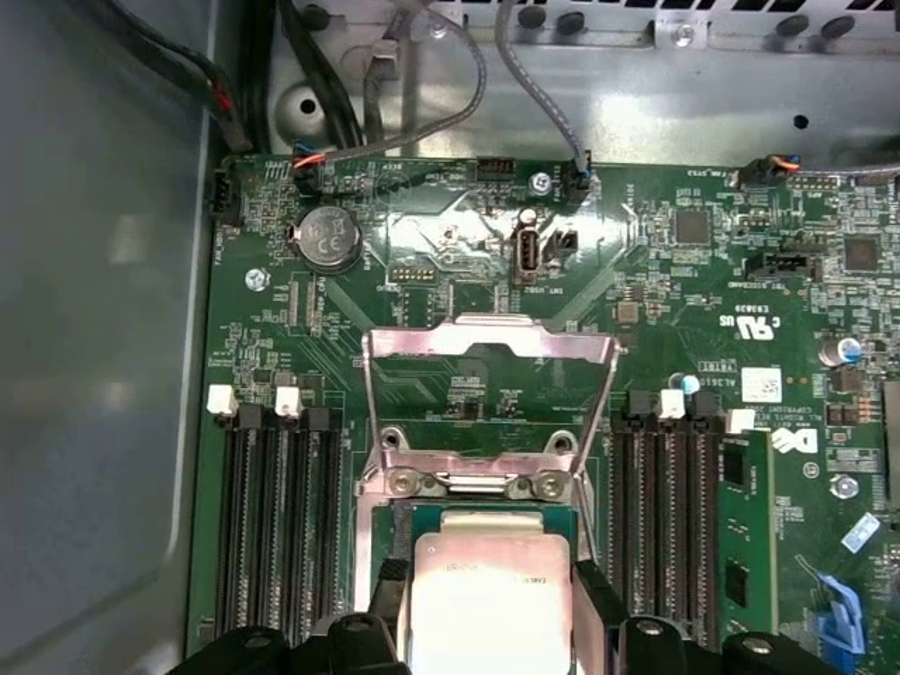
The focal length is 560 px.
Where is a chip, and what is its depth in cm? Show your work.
Pixel: (861, 249)
Edges: (862, 235), (862, 270)
Size in pixels = 270 − 235 = 35 px
True size ≈ 1.2 cm
Depth = focal length × true size ÷ size in pixels = 560 × 1.2 ÷ 35 = 19.2 cm
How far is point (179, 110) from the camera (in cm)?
16.8
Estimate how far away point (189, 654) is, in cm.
17.4
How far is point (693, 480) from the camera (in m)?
0.176
